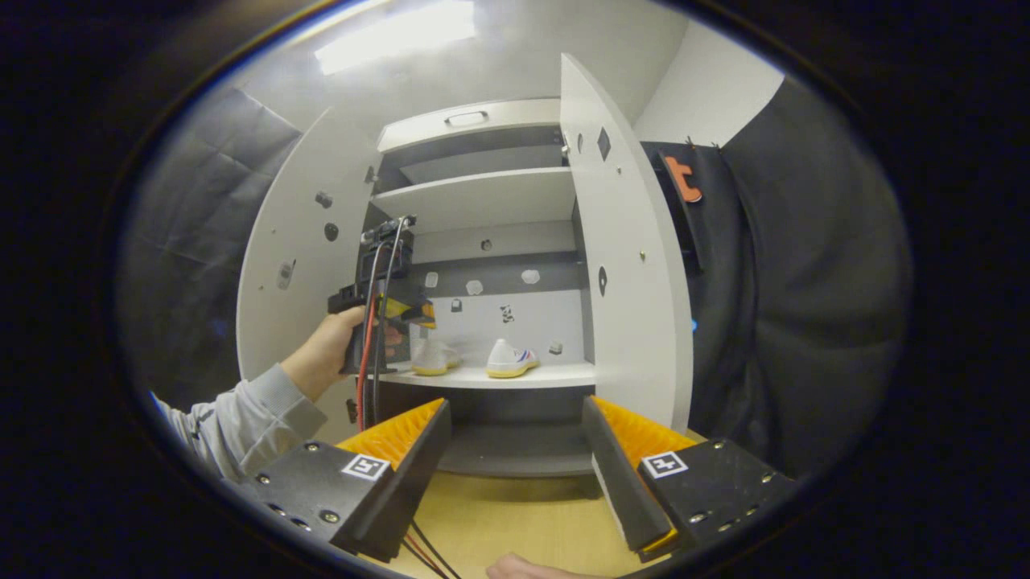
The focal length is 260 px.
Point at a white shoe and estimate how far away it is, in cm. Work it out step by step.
Position in the image: (509, 360)
Endpoints: (489, 355), (527, 369)
Size in the image = √((527 - 489)² + (369 - 355)²) = 40 px
Actual size ≈ 7.2 cm
Depth = focal length · actual size / size in the image = 260 · 7.2 / 40 = 46.8 cm
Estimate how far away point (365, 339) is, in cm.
28.9
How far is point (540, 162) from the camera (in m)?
0.67
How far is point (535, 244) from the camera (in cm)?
74.6
